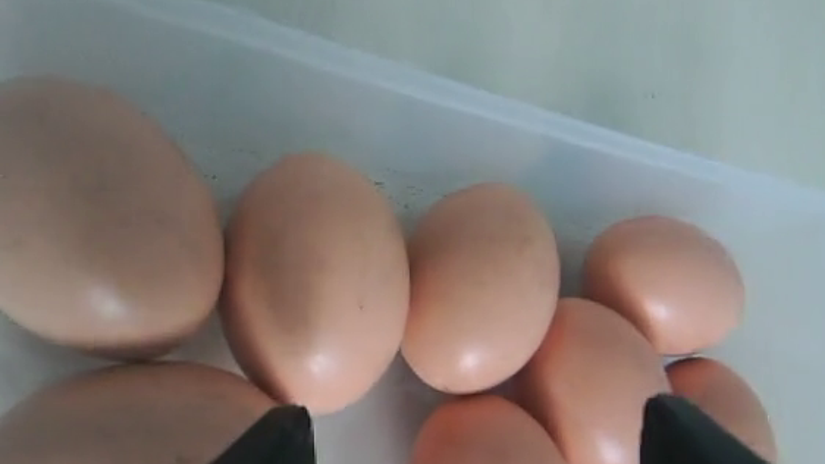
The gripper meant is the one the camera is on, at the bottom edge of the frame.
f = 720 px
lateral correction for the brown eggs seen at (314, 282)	Left
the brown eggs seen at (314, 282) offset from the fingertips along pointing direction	3.5 cm
